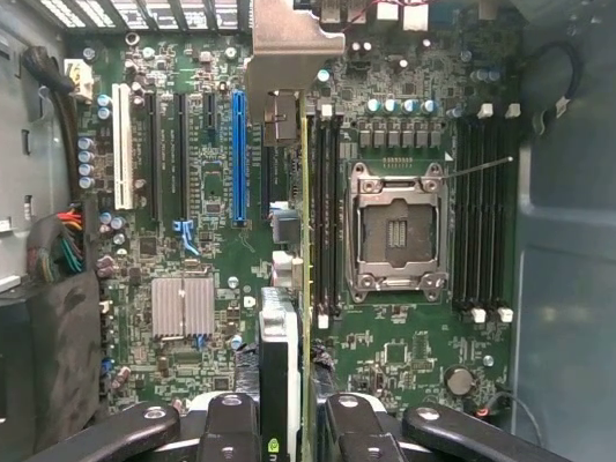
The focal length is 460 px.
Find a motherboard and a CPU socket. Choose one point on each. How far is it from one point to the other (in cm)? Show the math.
Motherboard: pixel (206, 207), depth ≈ 33.1 cm
CPU socket: pixel (395, 221), depth ≈ 33.4 cm
Gap across the image ≈ 13.9 cm
Depth gap = 33.4 − 33.1 = 0.3 cm
Distance = √(gap across the image² + depth gap²) = √(13.9² + 0.3²) = 13.9 cm
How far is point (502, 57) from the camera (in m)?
0.330
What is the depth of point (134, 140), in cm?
32.5
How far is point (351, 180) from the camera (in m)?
0.331
